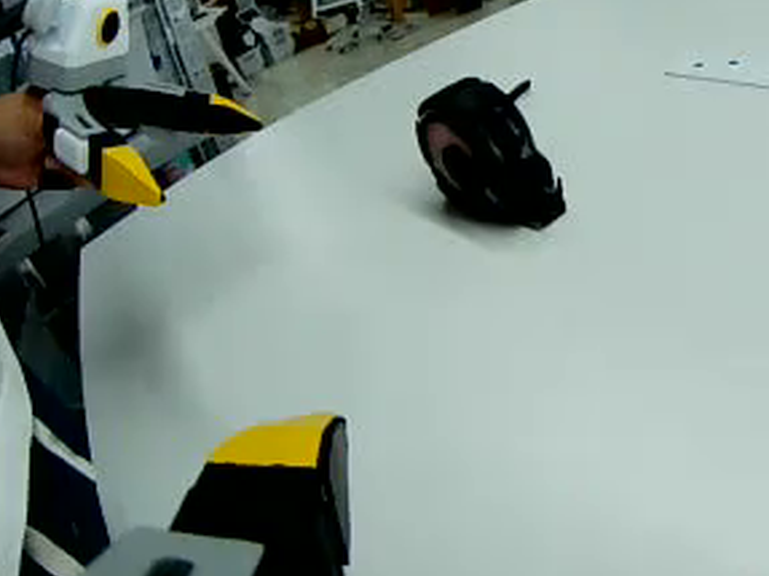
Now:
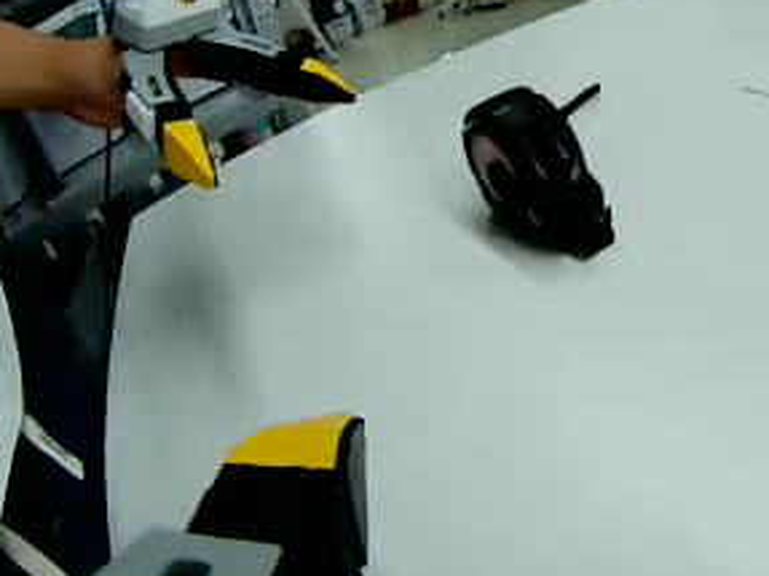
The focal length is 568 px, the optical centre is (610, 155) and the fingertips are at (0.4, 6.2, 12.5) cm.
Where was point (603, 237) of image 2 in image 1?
[557, 209]
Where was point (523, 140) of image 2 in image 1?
[478, 123]
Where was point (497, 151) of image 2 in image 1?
[452, 136]
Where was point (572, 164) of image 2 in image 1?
[522, 143]
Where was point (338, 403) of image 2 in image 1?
[319, 403]
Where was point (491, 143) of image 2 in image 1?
[447, 129]
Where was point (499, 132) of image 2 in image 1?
[454, 117]
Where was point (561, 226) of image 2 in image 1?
[516, 202]
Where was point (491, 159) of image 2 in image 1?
[447, 144]
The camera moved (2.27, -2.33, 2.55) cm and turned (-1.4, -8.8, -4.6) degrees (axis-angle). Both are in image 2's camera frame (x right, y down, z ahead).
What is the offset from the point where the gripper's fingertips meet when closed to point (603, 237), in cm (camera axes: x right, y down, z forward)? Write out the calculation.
Same point in image 1: (557, 209)
Lens distortion: small
Corrected for the turn = (557, 209) rotated by (1.4, 8.8, 4.6) degrees = (641, 194)
Shift in y = 194 − 237 = -43 px
Pixels from centre = 194 − 155 = 39 px
Depth = (focal length × move down − pixels from centre × move ahead) / shift = (568 × (-2.33) − 39 × 2.55) / (-43) = (-1323.44 − 99.45) / (-43) = -1422.89 / (-43) = 33.1 cm
Right of the camera = (x − centre x) × depth / focal length = (603 − 610) × 33.1 / 568 = -0.4 cm
Down from the camera = (y − centre y) × depth / focal length = (237 − 155) × 33.1 / 568 = 4.8 cm
Offset = (right, down, depth) − fingertips = (-0.4, 4.8, 33.1) − (0.4, 6.2, 12.5) = (-0.8, -1.4, 20.6) cm
Is that point where the fingertips would close? no
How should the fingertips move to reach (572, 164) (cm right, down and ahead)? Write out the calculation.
Same point in image 1: (522, 143)
Lens distortion: small
Corrected for the turn = (522, 143) rotated by (1.4, 8.8, 4.6) degrees = (612, 126)
Shift in x = 612 − 572 = 40 px
Pixels from centre = 612 − 610 = 2 px
Depth = (focal length × move right − pixels from centre × move ahead) / shift = (568 × 2.27 − 2 × 2.55) / 40 = (1289.36 − 5.1) / 40 = 1284.26 / 40 = 32.1 cm
Right of the camera = (x − centre x) × depth / focal length = (572 − 610) × 32.1 / 568 = -2.1 cm
Down from the camera = (y − centre y) × depth / focal length = (164 − 155) × 32.1 / 568 = 0.5 cm
Offset = (right, down, depth) − fingertips = (-2.1, 0.5, 32.1) − (0.4, 6.2, 12.5) = (-2.5, -5.7, 19.6) cm
Is that point where the fingertips would close? no
